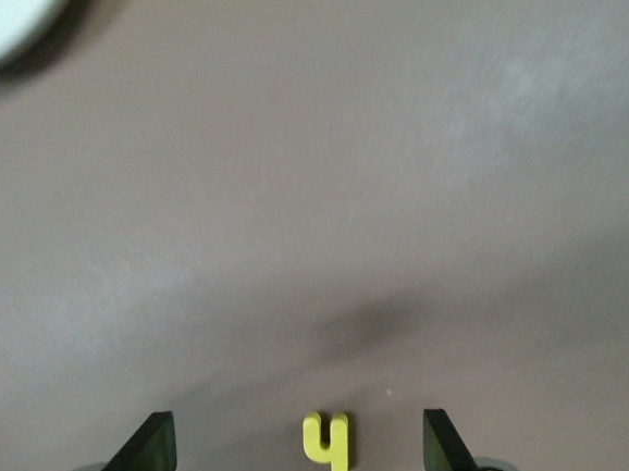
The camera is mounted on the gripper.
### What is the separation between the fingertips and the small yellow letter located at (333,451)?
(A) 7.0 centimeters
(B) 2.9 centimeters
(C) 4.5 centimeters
(A)

